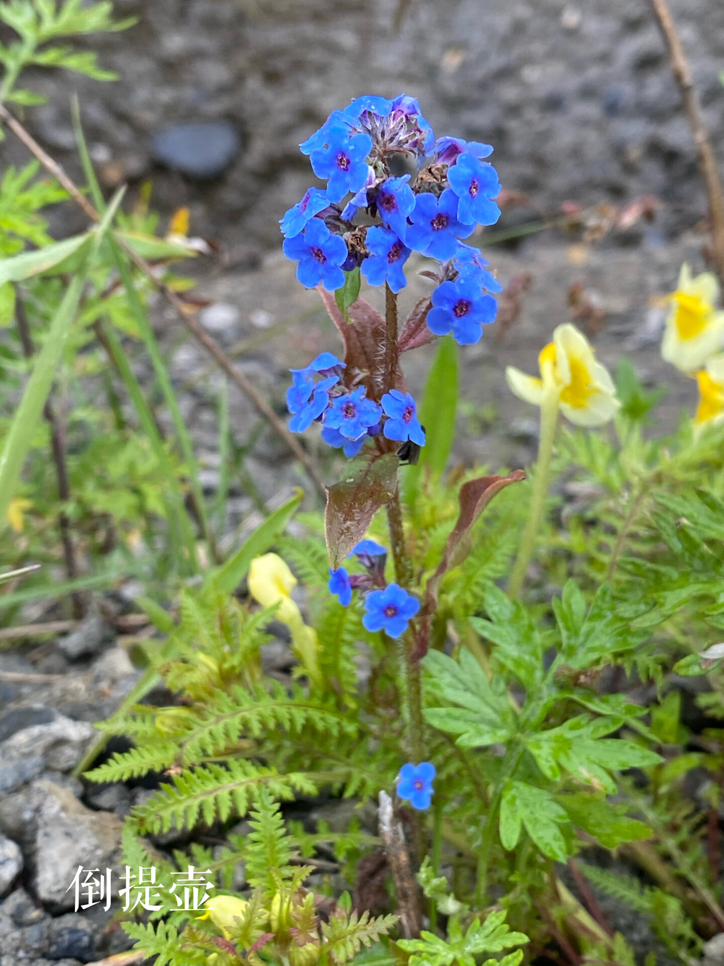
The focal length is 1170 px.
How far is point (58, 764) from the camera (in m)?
0.221
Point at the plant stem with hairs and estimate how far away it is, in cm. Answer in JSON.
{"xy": [537, 492], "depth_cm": 22.7}
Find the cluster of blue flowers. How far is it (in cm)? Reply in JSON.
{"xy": [397, 210], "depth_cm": 16.0}
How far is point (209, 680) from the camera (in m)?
0.209
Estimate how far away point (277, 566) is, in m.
0.220
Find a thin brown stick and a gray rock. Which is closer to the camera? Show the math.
Thin brown stick: at (56, 460), depth ~ 26.7 cm
Gray rock: at (70, 842), depth ~ 20.2 cm
Depths: 20.2 < 26.7
Closer: gray rock
